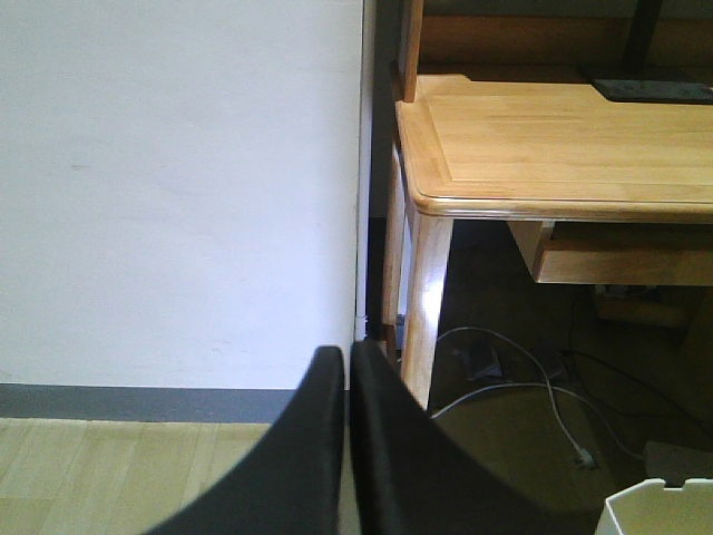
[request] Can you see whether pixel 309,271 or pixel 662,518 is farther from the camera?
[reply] pixel 309,271
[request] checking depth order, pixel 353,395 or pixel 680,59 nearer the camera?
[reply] pixel 353,395
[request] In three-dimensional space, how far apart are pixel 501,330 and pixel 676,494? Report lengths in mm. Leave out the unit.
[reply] 914
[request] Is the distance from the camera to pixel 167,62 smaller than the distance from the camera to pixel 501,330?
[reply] yes
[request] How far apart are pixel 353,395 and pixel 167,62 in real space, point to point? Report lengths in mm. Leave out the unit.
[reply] 813
